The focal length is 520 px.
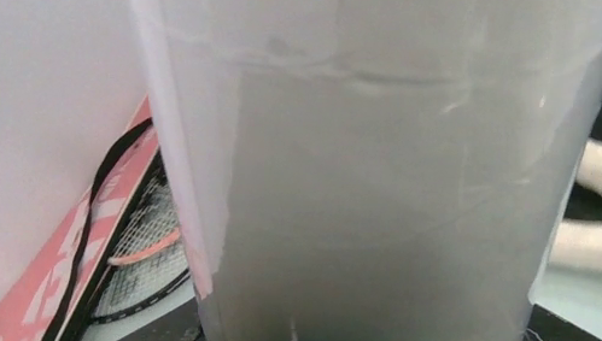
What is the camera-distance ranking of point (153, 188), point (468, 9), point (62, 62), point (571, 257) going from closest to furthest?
1. point (468, 9)
2. point (571, 257)
3. point (153, 188)
4. point (62, 62)

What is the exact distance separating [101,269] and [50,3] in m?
0.391

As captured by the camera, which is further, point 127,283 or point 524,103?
point 127,283

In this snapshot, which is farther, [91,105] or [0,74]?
[91,105]

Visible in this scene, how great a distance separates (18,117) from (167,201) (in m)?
0.244

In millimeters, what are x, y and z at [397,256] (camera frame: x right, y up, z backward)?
(11, -10, -59)

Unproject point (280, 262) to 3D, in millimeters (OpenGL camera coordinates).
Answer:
(-2, -11, -64)

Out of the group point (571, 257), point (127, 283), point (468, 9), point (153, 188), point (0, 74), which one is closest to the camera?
point (468, 9)

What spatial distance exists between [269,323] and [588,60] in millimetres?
51

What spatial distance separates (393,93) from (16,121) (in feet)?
2.474

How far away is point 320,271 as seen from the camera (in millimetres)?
62

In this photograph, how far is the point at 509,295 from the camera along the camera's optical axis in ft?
0.219

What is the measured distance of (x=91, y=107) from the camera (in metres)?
0.781

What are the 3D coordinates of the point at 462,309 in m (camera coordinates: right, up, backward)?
(0.021, -0.018, -0.064)

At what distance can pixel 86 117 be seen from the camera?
0.774 meters

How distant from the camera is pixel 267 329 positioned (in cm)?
7.1

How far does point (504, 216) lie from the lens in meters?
0.058

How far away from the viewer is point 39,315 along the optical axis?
1.941ft

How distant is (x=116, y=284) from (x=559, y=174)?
56.3cm

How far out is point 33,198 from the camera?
2.348 ft

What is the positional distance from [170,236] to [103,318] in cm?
10.3

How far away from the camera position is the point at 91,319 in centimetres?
54.5

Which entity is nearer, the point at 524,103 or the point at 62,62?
the point at 524,103
